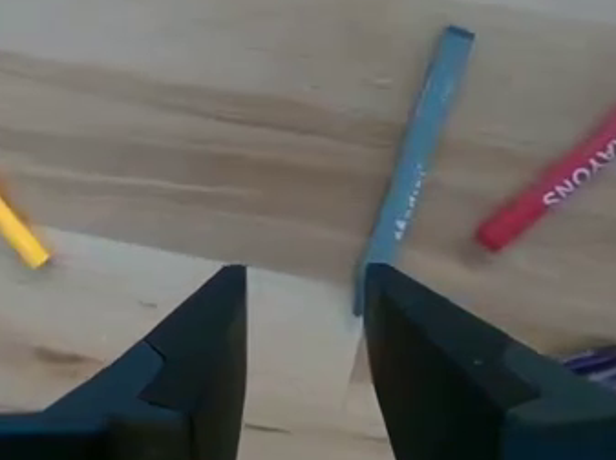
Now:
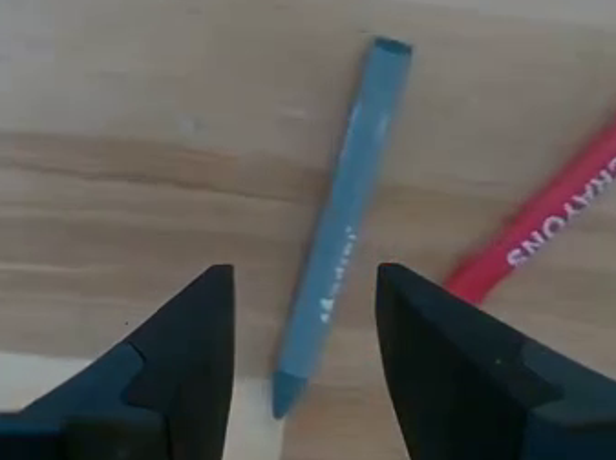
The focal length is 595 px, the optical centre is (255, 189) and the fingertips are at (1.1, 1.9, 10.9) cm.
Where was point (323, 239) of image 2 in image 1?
[400, 176]
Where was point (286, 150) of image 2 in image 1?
[375, 109]
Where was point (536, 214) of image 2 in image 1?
[568, 166]
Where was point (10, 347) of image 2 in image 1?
[166, 247]
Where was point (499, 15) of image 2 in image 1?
[543, 13]
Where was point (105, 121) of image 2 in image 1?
[245, 81]
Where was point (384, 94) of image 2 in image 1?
[451, 69]
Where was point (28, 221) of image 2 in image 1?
[185, 152]
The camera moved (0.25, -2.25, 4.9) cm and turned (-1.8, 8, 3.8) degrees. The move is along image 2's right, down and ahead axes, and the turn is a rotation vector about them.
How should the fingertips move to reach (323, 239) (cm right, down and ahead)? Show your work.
In image 1: (400, 176)
Lens distortion: small
With the camera's turn undone = (400, 176) rotated by (1.8, -8, -3.8) degrees = (313, 151)
Disparity in y = 151 - 239 = -88 px
Pixels from centre = 151 - 189 = -38 px
Depth = (focal length × move down - pixels from centre × move ahead) / disparity = (595 × (-2.25) - (-38) × 4.9) / (-88) = (-1338.75 - (-186.2)) / (-88) = -1152.55 / (-88) = 13.1 cm
Right of the camera = (x - centre x) × depth / focal length = (323 - 255) × 13.1 / 595 = 1.5 cm
Down from the camera = (y - centre y) × depth / focal length = (239 - 189) × 13.1 / 595 = 1.1 cm
Offset = (right, down, depth) - fingertips = (1.5, 1.1, 13.1) - (1.1, 1.9, 10.9) = (0.4, -0.8, 2.2) cm
Between the fingers? no
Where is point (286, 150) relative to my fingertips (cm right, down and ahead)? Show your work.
In image 1: (375, 109)
Lens distortion: small
With the camera's turn undone = (375, 109) rotated by (1.8, -8, -3.8) degrees = (285, 86)
Disparity in y = 86 - 150 = -64 px
Pixels from centre = 86 - 189 = -103 px
Depth = (focal length × move down - pixels from centre × move ahead) / disparity = (595 × (-2.25) - (-103) × 4.9) / (-64) = (-1338.75 - (-504.7)) / (-64) = -834.05 / (-64) = 13.0 cm
Right of the camera = (x - centre x) × depth / focal length = (286 - 255) × 13.0 / 595 = 0.7 cm
Down from the camera = (y - centre y) × depth / focal length = (150 - 189) × 13.0 / 595 = -0.9 cm
Offset = (right, down, depth) - fingertips = (0.7, -0.9, 13.0) - (1.1, 1.9, 10.9) = (-0.4, -2.8, 2.1) cm
Between the fingers? no
